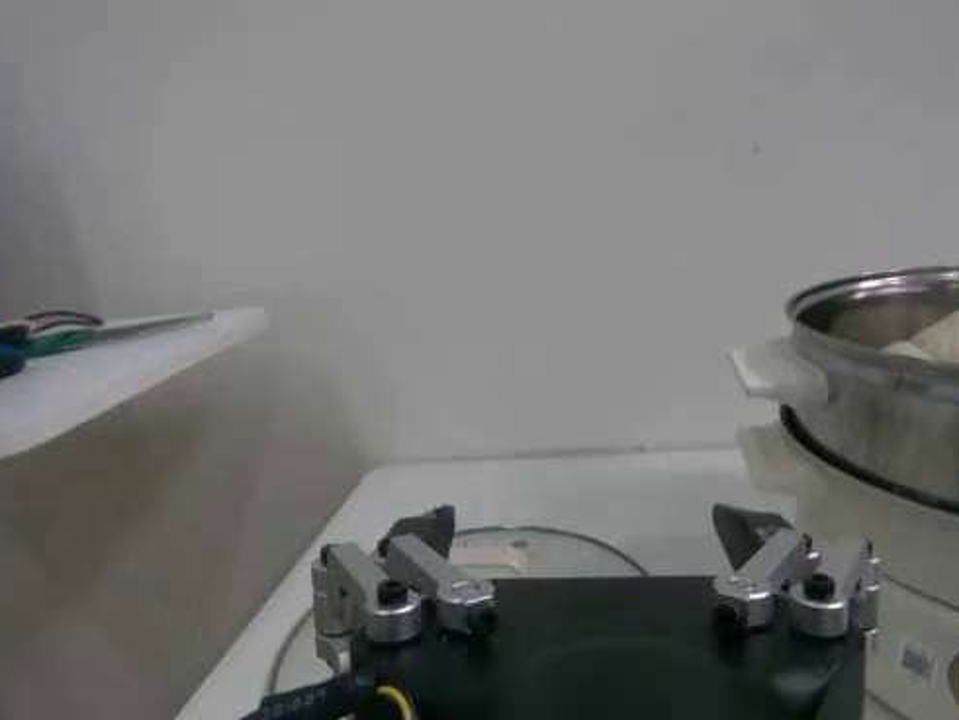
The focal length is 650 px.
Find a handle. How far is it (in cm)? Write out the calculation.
Position in the image: (777, 376)
Edges: (744, 385), (816, 368)
Span in pixels = √((816 − 744)² + (385 − 368)²) = 74 px
Actual span ≈ 4.1 cm
Distance from the camera = focal length × actual span ÷ span in pixels = 650 × 4.1 ÷ 74 = 36.0 cm
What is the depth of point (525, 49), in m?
0.634
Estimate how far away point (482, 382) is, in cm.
74.2
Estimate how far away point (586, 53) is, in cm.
63.1
